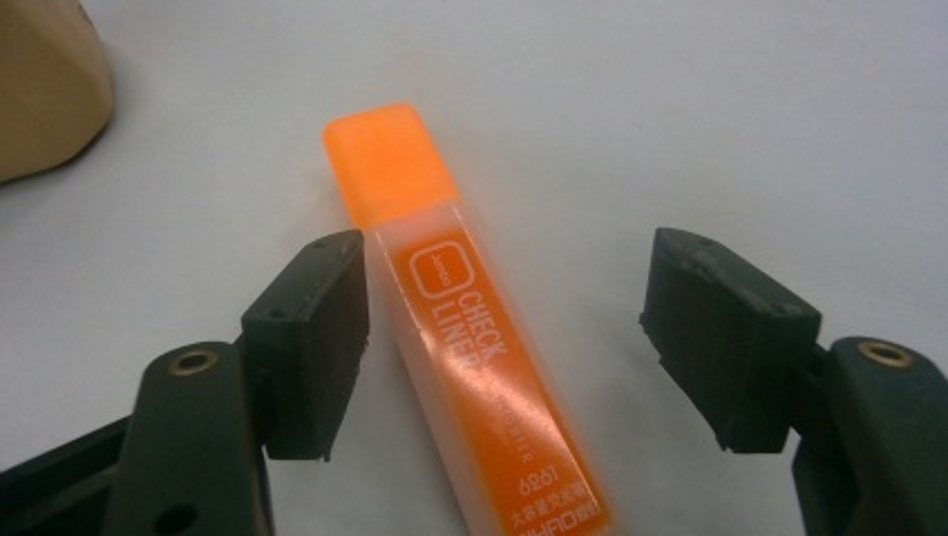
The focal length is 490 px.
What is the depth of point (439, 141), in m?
0.147
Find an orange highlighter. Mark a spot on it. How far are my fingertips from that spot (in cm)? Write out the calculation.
Where the fingertips would meet: at (511, 296), depth: about 11.2 cm
Orange highlighter: at (528, 492), depth: about 8.2 cm
Ahead = object depth - fingertip depth = 8.2 - 11.2 = -3.0 cm
Right of the fingertips: about 0.1 cm
Down from the fingertips: about 3.2 cm
Distance = sqrt(ahead^2 + right^2 + down^2) = sqrt((-3.0)^2 + 0.1^2 + 3.2^2) = 4.4 cm
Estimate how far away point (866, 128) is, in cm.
14.8
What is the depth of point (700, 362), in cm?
8.1
